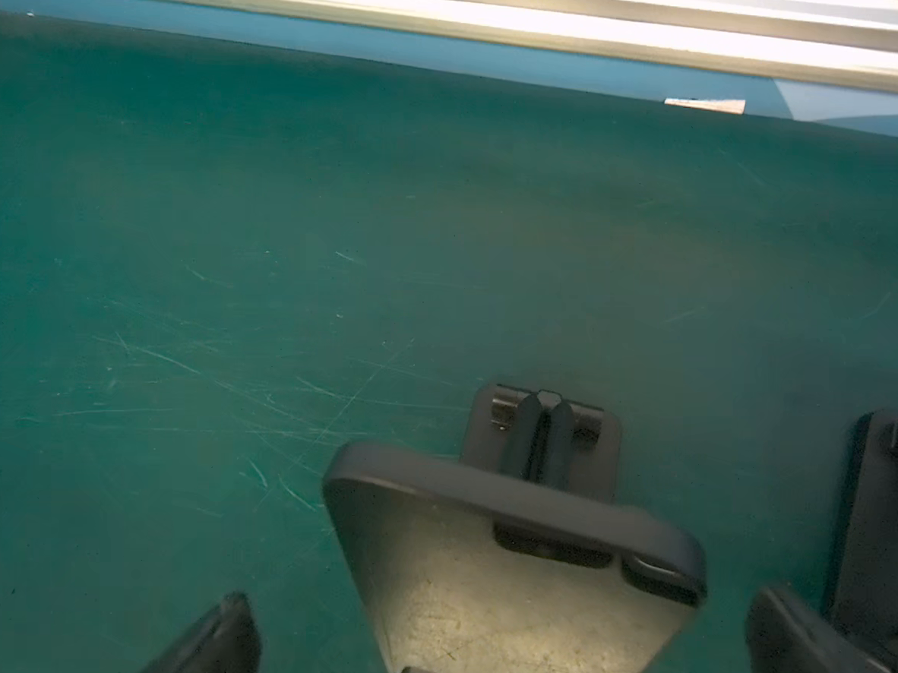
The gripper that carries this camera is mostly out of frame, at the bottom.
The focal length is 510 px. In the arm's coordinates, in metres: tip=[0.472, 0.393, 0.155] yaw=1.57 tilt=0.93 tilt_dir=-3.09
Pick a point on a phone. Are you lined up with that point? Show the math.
Phone: pixel (469, 584)
Where the gripper would land if it went straight down: (495, 634)
Gap right in the image ~ -0.005 m
Gap up in the image ~ 0.009 m
Image right, in the arm's axes = (cos(yaw), sin(yaw)) = (cos(1.57), sin(1.57)) = (0.001, 1.000)
Image up, in the arm's axes = (-sin(yaw), cos(yaw)) = (-1.000, 0.001)
Move = gap right * image right + gap up * image up = -0.005 * (0.001, 1.000) + 0.009 * (-1.000, 0.001) = (-0.009, -0.005) m
New position = tip + move = (0.472, 0.393) + (-0.009, -0.005) = (0.463, 0.388) m
Distance to move = sqrt((-0.009)**2 + (-0.005)**2) = 0.010 m
Lined up (within 0.02 m)? 0.010 < 0.02, so yes
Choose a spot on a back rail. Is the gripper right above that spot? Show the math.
Back rail: pixel (548, 9)
Where the gripper would land if it went straight down: (495, 634)
Gap right in the image ~ 0.026 m
Gap up in the image ~ 0.256 m
Image right, in the arm's axes = (cos(yaw), sin(yaw)) = (cos(1.57), sin(1.57)) = (0.001, 1.000)
Image up, in the arm's axes = (-sin(yaw), cos(yaw)) = (-1.000, 0.001)
Move = gap right * image right + gap up * image up = 0.026 * (0.001, 1.000) + 0.256 * (-1.000, 0.001) = (-0.256, 0.026) m
New position = tip + move = (0.472, 0.393) + (-0.256, 0.026) = (0.216, 0.419) m
Distance to move = sqrt((-0.256)**2 + 0.026**2) = 0.257 m
Lined up (within 0.02 m)? 0.257 >= 0.02, so no
